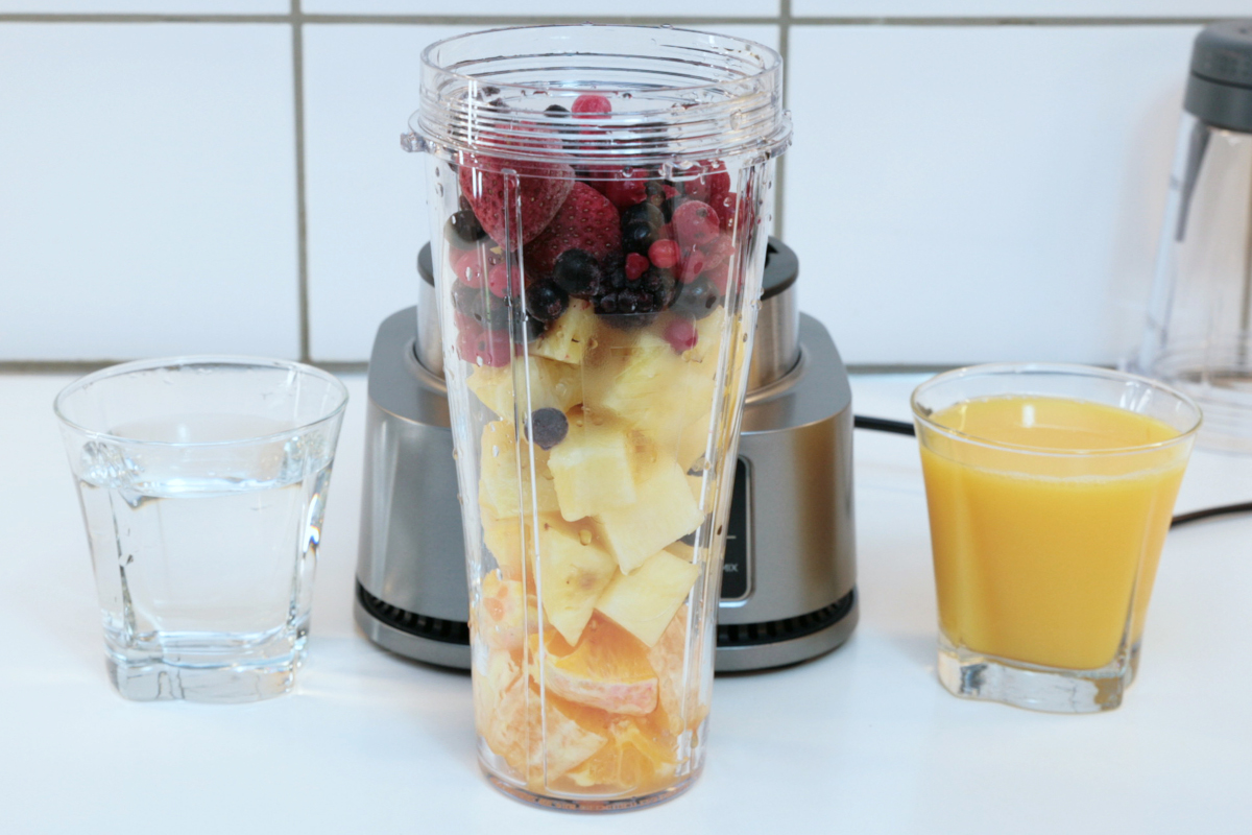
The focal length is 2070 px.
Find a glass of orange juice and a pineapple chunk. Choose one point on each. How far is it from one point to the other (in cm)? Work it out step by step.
Glass of orange juice: pixel (1046, 526), depth: about 64.1 cm
Pineapple chunk: pixel (571, 578), depth: about 58.6 cm
Gap in the image plane: about 14.6 cm
Depth gap = 64.1 - 58.6 = 5.5 cm
Total distance = sqrt(gap in the image plane^2 + depth gap^2) = sqrt(14.6^2 + 5.5^2) = 15.6 cm
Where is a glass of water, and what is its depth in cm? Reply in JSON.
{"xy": [205, 517], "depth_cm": 64.2}
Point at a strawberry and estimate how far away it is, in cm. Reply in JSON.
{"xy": [530, 193], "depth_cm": 55.1}
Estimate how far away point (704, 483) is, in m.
0.594
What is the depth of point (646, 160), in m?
0.550
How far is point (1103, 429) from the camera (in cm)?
68.8
